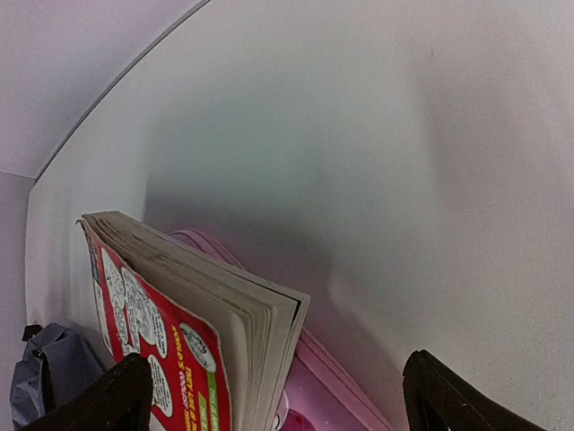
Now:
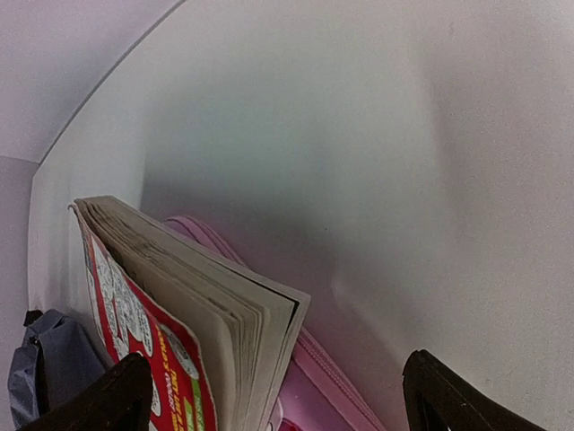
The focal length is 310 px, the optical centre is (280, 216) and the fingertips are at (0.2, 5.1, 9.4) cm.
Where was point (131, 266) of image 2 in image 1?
[147, 274]
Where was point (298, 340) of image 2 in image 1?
[300, 337]
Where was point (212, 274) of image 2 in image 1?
[223, 279]
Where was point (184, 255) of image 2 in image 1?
[195, 263]
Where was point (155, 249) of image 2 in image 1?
[168, 258]
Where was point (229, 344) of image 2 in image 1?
[243, 338]
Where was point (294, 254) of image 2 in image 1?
[293, 260]
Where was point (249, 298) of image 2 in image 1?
[258, 298]
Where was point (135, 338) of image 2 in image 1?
[148, 342]
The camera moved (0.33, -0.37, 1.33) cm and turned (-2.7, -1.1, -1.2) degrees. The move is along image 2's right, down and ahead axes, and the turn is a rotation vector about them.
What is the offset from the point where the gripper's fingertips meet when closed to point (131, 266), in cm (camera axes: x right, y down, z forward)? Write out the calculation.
Same point in image 1: (147, 274)
Lens distortion: too large to triangulate
Depth ≈ 12.9 cm
Right of the camera ≈ -6.8 cm
Down from the camera ≈ 2.3 cm
Offset = (right, down, depth) − fingertips = (-6.8, 2.3, 12.9) − (0.2, 5.1, 9.4) = (-7.0, -2.8, 3.5) cm
Would closing now pinch that exact spot? no
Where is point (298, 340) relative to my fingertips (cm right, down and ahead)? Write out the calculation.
Same point in image 1: (300, 337)
Lens distortion: small
With the camera's turn undone = (300, 337) rotated by (2.7, 1.1, 1.2) degrees = (303, 321)
Shift in y = 321 − 340 = -19 px
Pixels from centre = 321 − 216 = 105 px
Depth = (focal length × move down − pixels from centre × move ahead) ÷ shift = (310 × (-0.37) − 105 × 1.33) ÷ (-19) = (-114.7 − 139.65) ÷ (-19) = -254.35 ÷ (-19) = 13.4 cm
Right of the camera ≈ 0.8 cm
Down from the camera ≈ 5.7 cm
Offset = (right, down, depth) − fingertips = (0.8, 5.7, 13.4) − (0.2, 5.1, 9.4) = (0.6, 0.6, 4.0) cm
Would closing now pinch that exact spot? no
